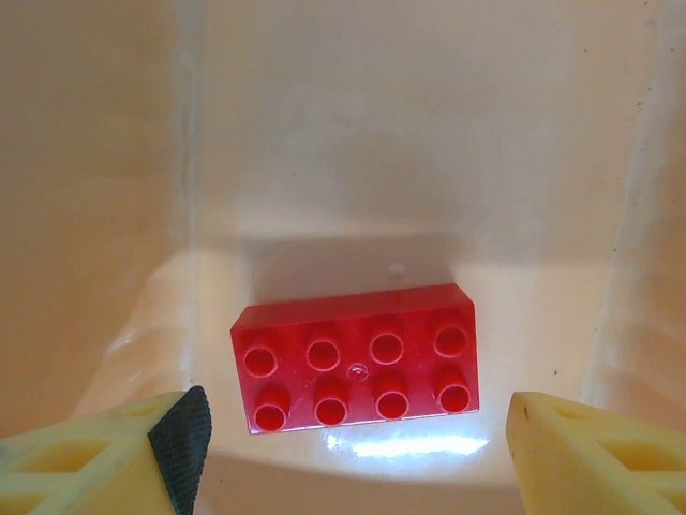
Operator: What's the distance to the point at (x=139, y=246) from the camera position?
[1] 18.8 cm [2] 7.1 cm [3] 11.6 cm [4] 30.5 cm
Robot: 3
Operator: what's the real distance the red lego at pixel (x=355, y=370) to the point at (x=414, y=337)
[1] 3.8 cm [2] 1.8 cm
Robot: 2
Operator: Give me the range from the camera to the red lego at pixel (x=355, y=370).
[1] 11.3 cm [2] 18.4 cm
Robot: 1
Operator: Estimate depth: the point at (x=181, y=17).
[1] 53.1 cm [2] 11.0 cm [3] 18.6 cm [4] 31.4 cm
Robot: 2
Operator: Give the 3D distance separating the point at (x=139, y=246) and the point at (x=522, y=261).
[1] 7.6 cm [2] 10.9 cm
Robot: 2
Operator: Which is farther from the spot the photo was taken from, the point at (x=414, y=337) or the point at (x=76, y=108)?
[1] the point at (x=76, y=108) [2] the point at (x=414, y=337)
Robot: 2
Operator: I'd like the distance from the camera to the point at (x=647, y=408).
[1] 11.7 cm [2] 7.0 cm [3] 2.5 cm [4] 4.2 cm
Robot: 1
Operator: Tell me how far into the scene the point at (x=397, y=436) sits, measured from the camera.
[1] 48.7 cm [2] 13.7 cm [3] 25.9 cm
Robot: 2
